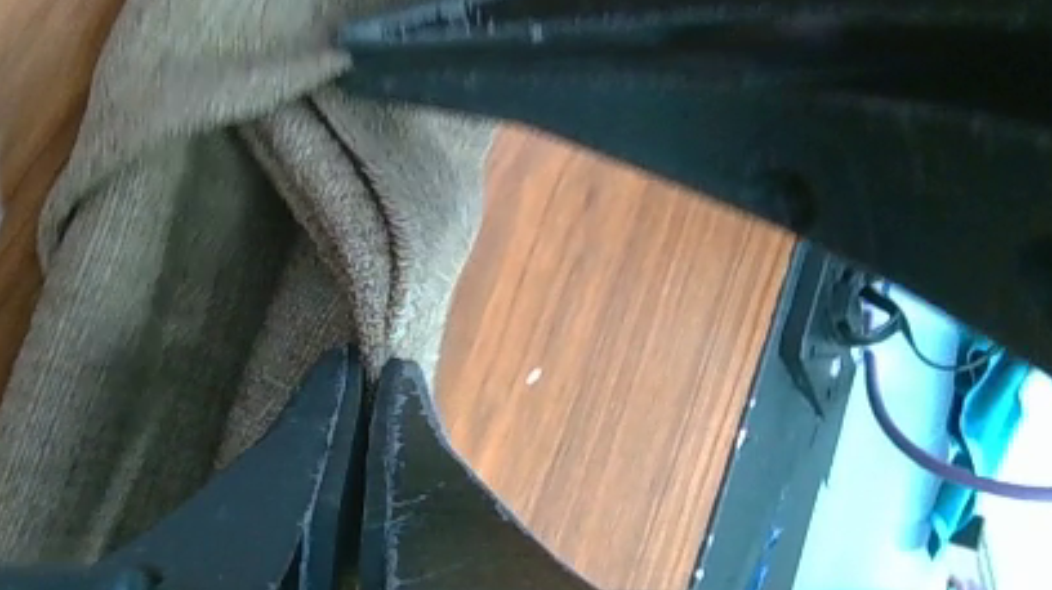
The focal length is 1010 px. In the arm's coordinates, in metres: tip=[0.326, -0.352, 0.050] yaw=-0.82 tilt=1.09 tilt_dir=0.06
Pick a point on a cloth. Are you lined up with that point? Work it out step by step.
Cloth: pixel (246, 220)
Spot straight below the gripper: (250, 349)
Gap right in the picture ~ 0.001 m
Gap up in the picture ~ 0.021 m
Picture right, in the arm's axes = (cos(yaw), sin(yaw)) = (cos(-0.82), sin(-0.82)) = (0.682, -0.731)
Picture up, in the arm's axes = (-sin(yaw), cos(yaw)) = (0.731, 0.682)
Move = gap right * picture right + gap up * picture up = 0.001 * (0.682, -0.731) + 0.021 * (0.731, 0.682) = (0.016, 0.014) m
Goal = tip + move = (0.326, -0.352) + (0.016, 0.014) = (0.342, -0.338) m
Length of the move = sqrt(0.016**2 + 0.014**2) = 0.021 m
Lined up (within 0.02 m)? 0.021 >= 0.02, so no
